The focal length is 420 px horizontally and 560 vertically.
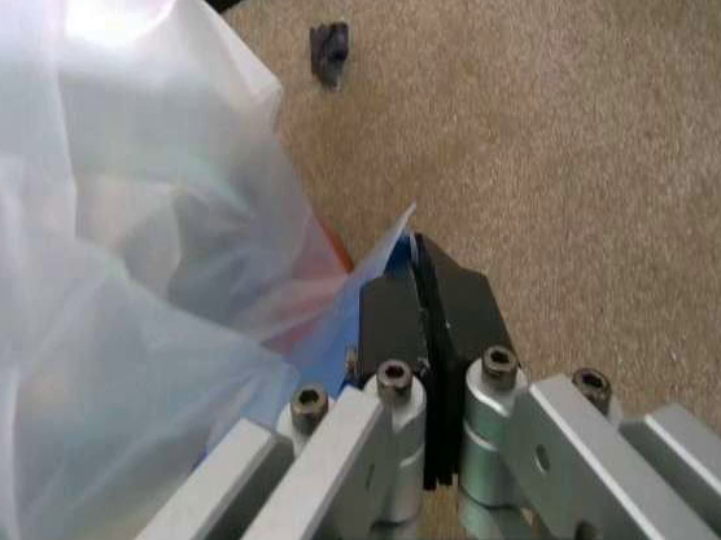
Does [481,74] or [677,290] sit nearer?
[677,290]

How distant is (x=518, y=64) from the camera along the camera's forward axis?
0.365 meters

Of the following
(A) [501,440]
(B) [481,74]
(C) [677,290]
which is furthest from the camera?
(B) [481,74]

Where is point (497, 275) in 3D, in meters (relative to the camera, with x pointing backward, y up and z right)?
(-0.333, -0.003, 0.109)

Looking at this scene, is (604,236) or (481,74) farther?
(481,74)

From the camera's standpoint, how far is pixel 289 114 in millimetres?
451

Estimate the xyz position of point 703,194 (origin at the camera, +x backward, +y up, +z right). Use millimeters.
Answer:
(-291, 40, 246)

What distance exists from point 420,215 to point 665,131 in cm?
19.3

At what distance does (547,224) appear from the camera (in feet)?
1.071

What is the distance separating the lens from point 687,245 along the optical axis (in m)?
0.288

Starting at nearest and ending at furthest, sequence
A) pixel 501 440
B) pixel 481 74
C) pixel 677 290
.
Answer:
pixel 501 440 → pixel 677 290 → pixel 481 74

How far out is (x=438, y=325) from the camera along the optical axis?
0.105m

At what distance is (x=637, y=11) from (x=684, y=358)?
0.214 meters

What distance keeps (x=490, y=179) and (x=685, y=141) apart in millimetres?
141

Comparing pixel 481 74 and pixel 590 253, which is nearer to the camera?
pixel 590 253

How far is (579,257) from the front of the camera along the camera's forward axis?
313 mm

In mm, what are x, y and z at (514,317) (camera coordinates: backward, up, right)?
(-321, -28, 119)

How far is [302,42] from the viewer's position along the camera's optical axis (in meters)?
0.463

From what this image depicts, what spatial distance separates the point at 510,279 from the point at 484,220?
0.142ft

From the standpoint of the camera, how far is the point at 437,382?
3.88 inches

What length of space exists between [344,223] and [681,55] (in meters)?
0.293

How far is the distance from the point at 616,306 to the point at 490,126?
14.9 cm

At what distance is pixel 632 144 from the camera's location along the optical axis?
1.036ft
